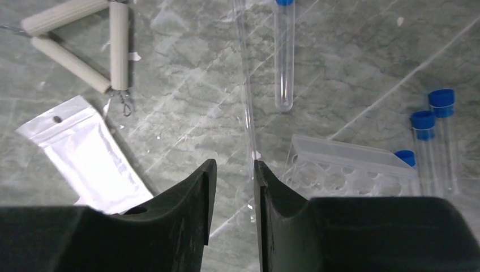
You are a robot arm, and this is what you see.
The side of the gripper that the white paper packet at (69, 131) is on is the left.
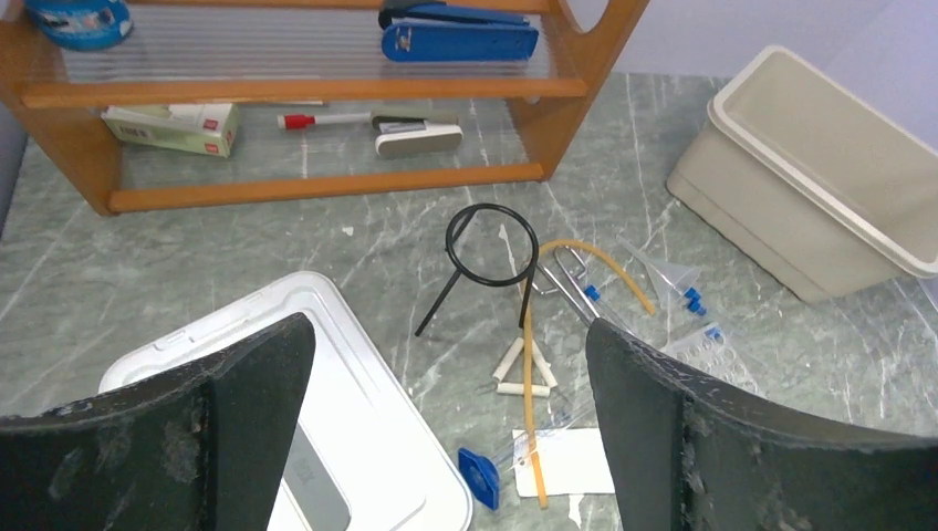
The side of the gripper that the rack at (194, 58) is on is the left.
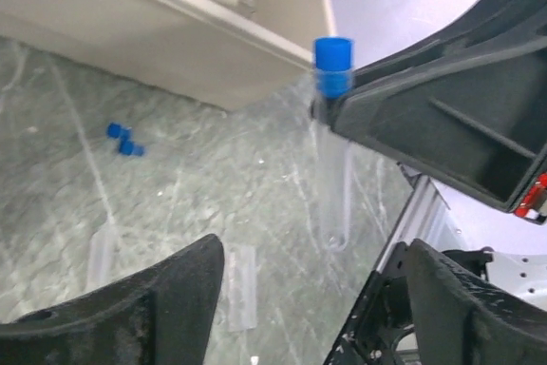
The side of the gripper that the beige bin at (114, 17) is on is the left.
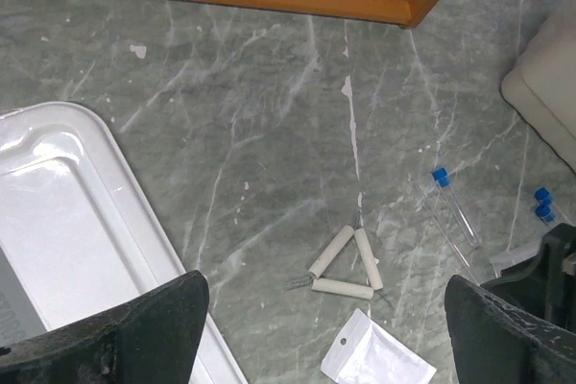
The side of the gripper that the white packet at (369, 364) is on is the right.
